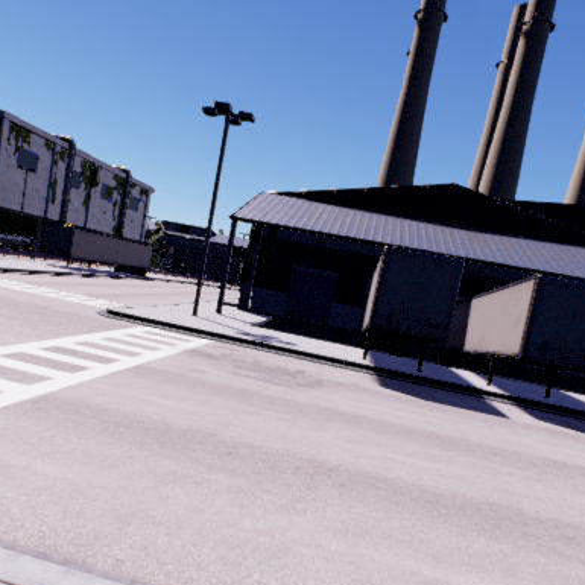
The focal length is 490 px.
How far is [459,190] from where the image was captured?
31.5m

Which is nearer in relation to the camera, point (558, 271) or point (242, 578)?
point (242, 578)

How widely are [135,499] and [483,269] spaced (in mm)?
29503

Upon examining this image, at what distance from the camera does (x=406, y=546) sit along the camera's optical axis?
552 centimetres

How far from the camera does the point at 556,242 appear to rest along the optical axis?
30.5 meters

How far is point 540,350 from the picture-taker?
15.9 metres

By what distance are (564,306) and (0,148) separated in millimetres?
62993

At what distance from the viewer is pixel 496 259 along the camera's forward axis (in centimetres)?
2585

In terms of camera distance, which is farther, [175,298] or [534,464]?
[175,298]

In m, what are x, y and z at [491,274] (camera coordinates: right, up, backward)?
(12.43, 0.99, -31.13)

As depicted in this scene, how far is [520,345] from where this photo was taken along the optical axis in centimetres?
1617

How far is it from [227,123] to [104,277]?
81.9ft

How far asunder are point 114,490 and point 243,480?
1.75 m

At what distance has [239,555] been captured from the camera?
183 inches

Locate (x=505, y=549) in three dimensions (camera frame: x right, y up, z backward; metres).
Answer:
(2.69, -3.27, -5.95)

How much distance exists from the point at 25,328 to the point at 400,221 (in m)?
22.7

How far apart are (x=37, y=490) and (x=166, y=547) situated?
1.74 meters

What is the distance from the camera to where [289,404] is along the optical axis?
11.1m

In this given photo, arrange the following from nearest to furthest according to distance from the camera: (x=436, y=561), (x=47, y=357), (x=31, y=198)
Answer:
1. (x=436, y=561)
2. (x=47, y=357)
3. (x=31, y=198)

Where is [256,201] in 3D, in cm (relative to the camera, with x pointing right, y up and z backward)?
(-230, 550, -3081)

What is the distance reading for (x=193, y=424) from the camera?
330 inches

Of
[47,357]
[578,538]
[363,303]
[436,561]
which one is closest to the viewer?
[436,561]
